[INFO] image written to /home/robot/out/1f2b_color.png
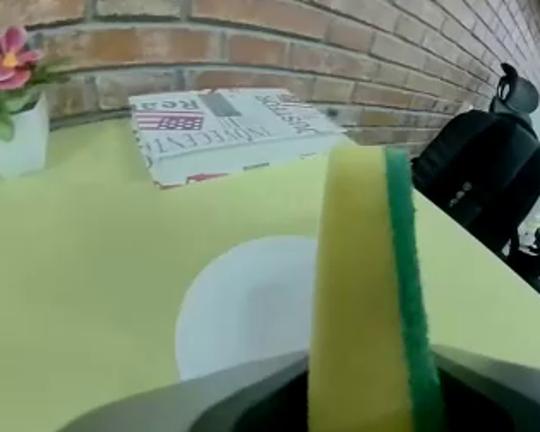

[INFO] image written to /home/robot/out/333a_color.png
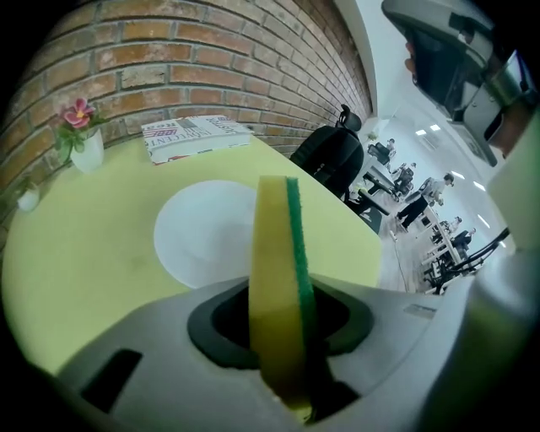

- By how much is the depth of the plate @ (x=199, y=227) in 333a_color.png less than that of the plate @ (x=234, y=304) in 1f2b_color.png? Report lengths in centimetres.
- 3.5 centimetres
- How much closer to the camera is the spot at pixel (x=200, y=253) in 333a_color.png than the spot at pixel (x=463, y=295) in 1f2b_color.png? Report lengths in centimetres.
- 6.9 centimetres
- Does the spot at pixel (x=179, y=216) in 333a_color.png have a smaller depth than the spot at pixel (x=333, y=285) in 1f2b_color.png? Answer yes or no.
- no
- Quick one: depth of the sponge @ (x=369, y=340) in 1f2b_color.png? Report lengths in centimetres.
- 7.4 centimetres
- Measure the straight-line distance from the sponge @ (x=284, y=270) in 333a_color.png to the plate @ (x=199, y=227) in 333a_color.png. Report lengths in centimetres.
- 11.3 centimetres
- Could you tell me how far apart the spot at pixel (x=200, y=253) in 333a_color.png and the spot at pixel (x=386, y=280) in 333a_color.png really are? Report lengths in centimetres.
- 213.5 centimetres
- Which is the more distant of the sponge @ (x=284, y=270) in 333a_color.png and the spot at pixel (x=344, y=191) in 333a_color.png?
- the spot at pixel (x=344, y=191) in 333a_color.png
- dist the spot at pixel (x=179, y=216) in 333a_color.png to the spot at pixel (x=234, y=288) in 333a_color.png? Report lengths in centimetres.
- 11.2 centimetres
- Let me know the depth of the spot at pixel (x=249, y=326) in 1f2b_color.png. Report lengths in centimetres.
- 16.3 centimetres
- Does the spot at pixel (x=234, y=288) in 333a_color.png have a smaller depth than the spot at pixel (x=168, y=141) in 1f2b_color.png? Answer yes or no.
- yes
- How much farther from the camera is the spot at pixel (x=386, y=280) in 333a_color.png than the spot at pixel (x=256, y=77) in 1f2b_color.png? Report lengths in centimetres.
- 85.5 centimetres
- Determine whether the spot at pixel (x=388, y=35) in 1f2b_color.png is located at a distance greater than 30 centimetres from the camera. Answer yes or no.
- yes
